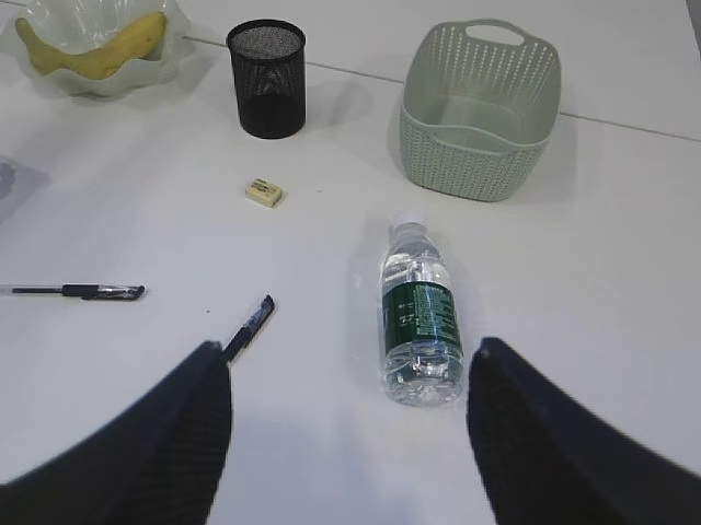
Subtracting the depth of pixel (x=286, y=296) from that of pixel (x=102, y=93) gives 168 millimetres.
Pixel (x=638, y=374) lies at roughly 454 millimetres from the camera.
The extra depth of pixel (x=161, y=21) over pixel (x=554, y=370) is 258 millimetres.
Going straight from pixel (x=102, y=93) to pixel (x=16, y=212) covers 193 millimetres.
The camera sees pixel (x=385, y=159) at a depth of 615 millimetres.
Seen from the camera, pixel (x=16, y=212) lies at a depth of 537 millimetres.
The Euclidean distance from pixel (x=554, y=370) to pixel (x=385, y=159) measures 291 millimetres.
